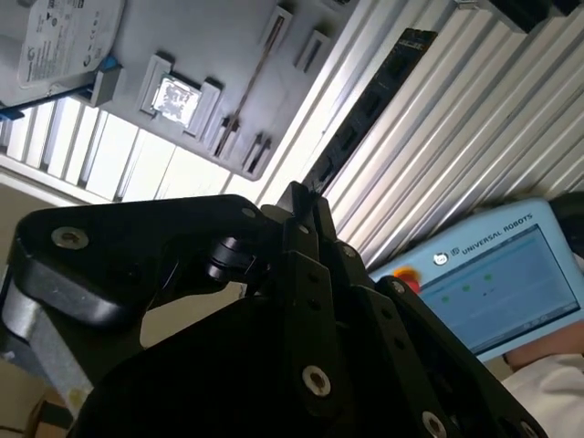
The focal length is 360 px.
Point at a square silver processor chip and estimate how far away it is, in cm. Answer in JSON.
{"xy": [175, 100], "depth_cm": 32.8}
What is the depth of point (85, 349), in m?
0.063
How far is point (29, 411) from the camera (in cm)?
146.6
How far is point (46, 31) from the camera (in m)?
0.216
